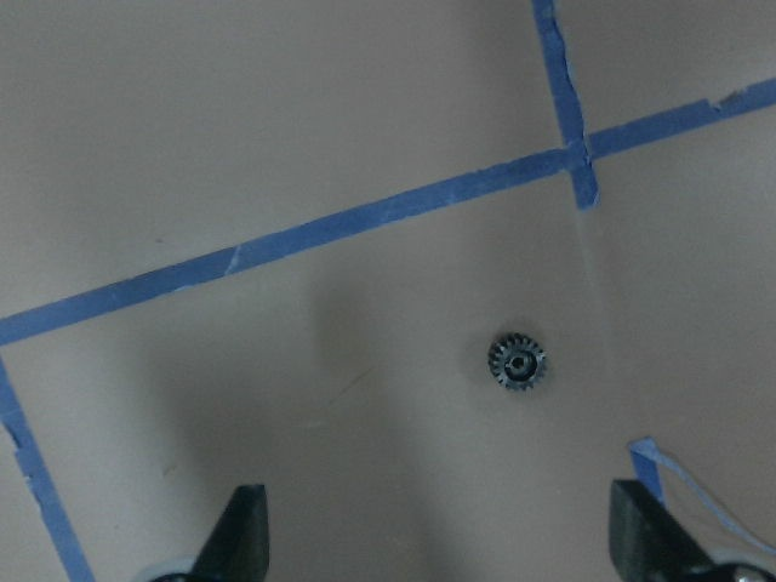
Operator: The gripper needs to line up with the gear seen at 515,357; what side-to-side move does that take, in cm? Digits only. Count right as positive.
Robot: 3.7
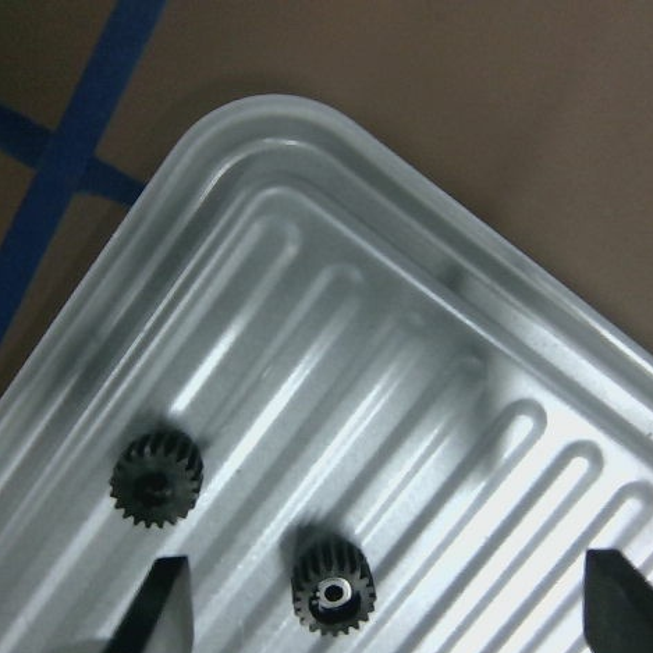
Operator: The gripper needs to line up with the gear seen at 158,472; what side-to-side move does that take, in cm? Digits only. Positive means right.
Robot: -5.5
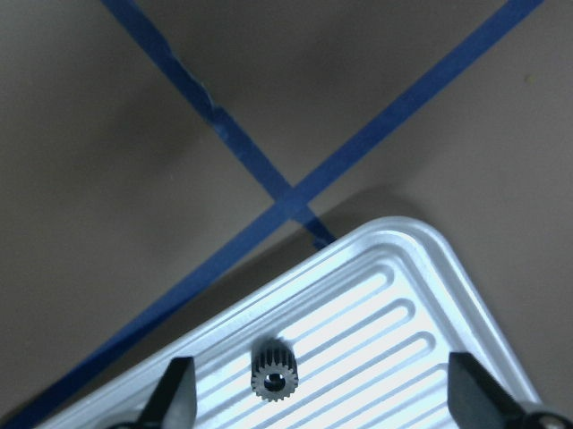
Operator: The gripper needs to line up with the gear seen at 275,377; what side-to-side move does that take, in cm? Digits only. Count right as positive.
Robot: -1.8
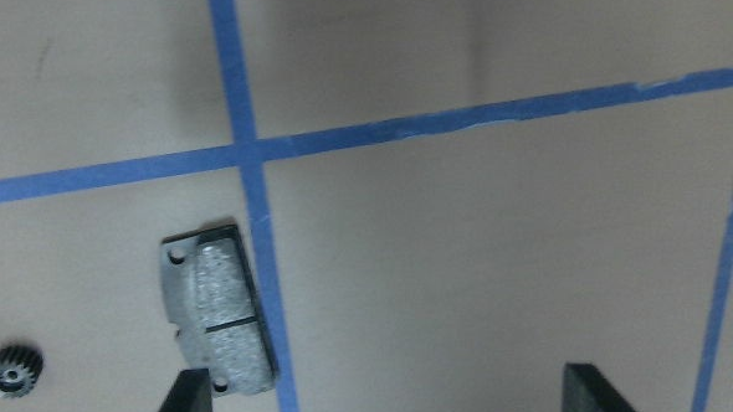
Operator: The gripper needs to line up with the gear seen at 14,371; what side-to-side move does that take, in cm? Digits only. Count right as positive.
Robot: -16.1
